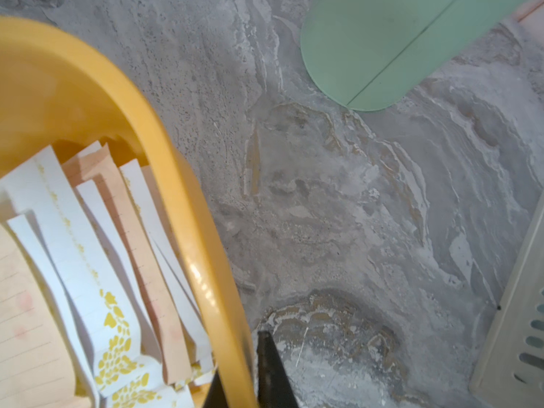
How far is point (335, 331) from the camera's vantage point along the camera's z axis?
0.598 ft

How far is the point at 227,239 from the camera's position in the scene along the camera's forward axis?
0.577 ft

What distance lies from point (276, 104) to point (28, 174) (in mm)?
164

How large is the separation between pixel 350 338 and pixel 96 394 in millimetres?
161

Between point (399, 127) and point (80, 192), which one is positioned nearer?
point (80, 192)

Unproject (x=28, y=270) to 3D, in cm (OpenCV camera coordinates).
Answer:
(-11.9, 3.1, 10.9)

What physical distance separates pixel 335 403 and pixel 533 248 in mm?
203

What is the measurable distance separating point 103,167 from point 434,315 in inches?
9.70

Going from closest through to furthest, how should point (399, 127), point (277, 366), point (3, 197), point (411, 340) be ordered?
point (277, 366) < point (3, 197) < point (411, 340) < point (399, 127)

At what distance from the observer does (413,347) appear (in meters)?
0.19

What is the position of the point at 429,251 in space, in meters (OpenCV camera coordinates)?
(0.127, 0.036, 0.210)

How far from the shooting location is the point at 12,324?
0.11 metres

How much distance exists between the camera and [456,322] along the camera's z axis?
0.21m

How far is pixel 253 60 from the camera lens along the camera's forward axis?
0.663 ft

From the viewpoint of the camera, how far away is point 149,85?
18.1 cm

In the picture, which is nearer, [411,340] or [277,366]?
[277,366]

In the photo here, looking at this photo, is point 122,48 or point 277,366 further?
point 122,48

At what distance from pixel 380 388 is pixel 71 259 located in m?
0.21

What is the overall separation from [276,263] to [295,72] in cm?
14.7

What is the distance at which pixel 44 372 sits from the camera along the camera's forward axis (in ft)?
0.37

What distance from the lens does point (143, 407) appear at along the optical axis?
114 millimetres

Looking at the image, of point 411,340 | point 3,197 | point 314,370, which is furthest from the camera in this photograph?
point 411,340

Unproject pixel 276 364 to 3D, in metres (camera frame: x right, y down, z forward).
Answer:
(0.001, 0.046, 0.074)
